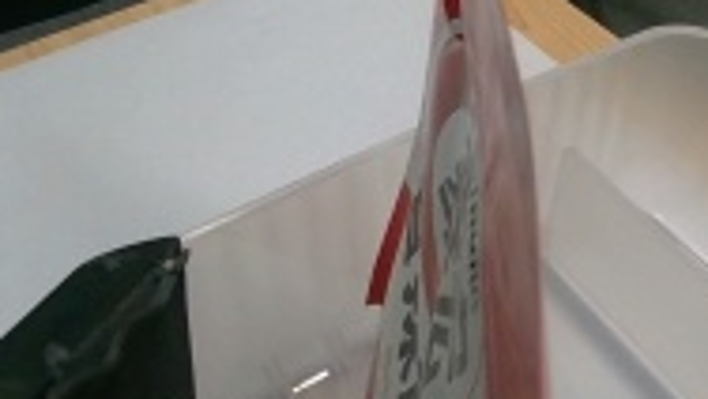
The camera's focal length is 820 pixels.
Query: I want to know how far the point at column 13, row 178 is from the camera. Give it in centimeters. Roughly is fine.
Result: Roughly 38cm from the viewpoint.
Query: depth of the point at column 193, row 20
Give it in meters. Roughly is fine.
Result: Depth: 0.46m.
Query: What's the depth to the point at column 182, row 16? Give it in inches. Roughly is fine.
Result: Looks like 18in.
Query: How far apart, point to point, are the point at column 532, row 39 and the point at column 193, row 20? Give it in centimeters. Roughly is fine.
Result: I get 19cm.
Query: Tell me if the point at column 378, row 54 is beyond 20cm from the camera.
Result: Yes
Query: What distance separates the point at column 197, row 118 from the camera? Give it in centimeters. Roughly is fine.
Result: 41cm from the camera.
